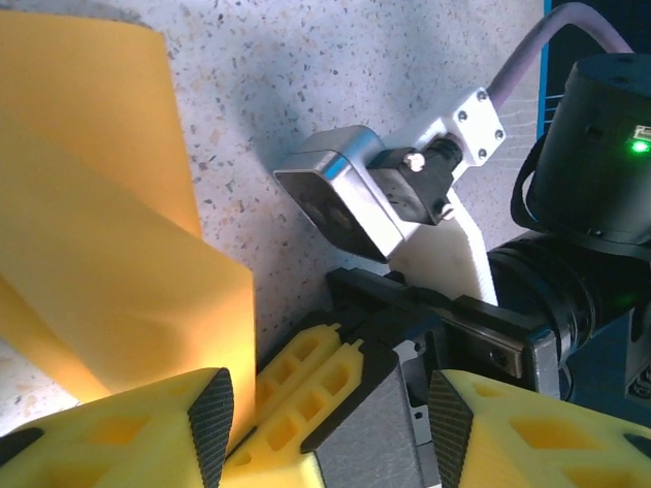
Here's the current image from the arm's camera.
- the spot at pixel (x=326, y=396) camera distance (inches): 4.9
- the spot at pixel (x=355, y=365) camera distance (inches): 5.1
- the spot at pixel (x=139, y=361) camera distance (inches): 4.3
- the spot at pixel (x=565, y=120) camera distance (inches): 5.7
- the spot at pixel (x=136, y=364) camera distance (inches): 4.3
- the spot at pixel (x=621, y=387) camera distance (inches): 23.4
